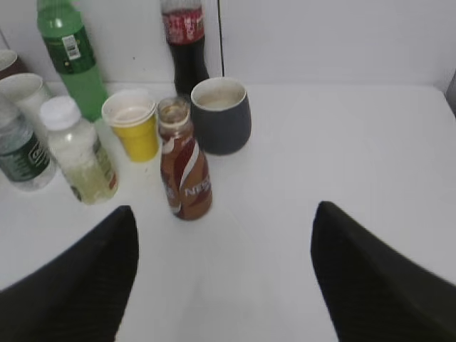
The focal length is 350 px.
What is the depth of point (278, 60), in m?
0.588
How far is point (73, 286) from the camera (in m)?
0.076
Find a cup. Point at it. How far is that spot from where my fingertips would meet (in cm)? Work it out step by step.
Where the fingertips would meet: pixel (226, 231), depth: about 12.1 cm
Cup: pixel (231, 131), depth: about 47.3 cm
Forward = object depth - fingertip depth = 47.3 - 12.1 = 35.2 cm
Right of the fingertips: about 0.4 cm
Down from the fingertips: about -6.1 cm
Distance = sqrt(forward^2 + right^2 + down^2) = sqrt(35.2^2 + 0.4^2 + (-6.1)^2) = 35.7 cm
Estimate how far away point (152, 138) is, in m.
0.493
